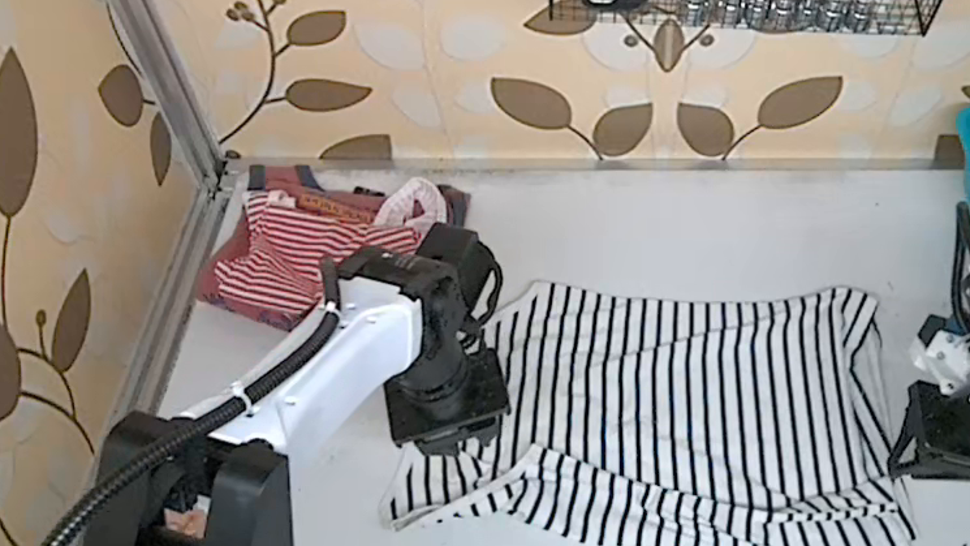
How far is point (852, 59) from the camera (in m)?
1.140
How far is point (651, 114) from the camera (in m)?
1.212
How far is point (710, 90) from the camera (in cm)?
117.4
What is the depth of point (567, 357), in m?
1.044
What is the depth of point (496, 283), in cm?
78.8
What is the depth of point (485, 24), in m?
1.102
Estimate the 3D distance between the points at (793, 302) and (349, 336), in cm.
61.0
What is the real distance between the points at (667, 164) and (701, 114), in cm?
8.9
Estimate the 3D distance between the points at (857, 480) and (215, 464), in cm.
64.3
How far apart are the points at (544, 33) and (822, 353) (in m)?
0.479
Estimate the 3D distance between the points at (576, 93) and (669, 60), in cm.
12.3
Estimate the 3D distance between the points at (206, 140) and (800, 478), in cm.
84.2
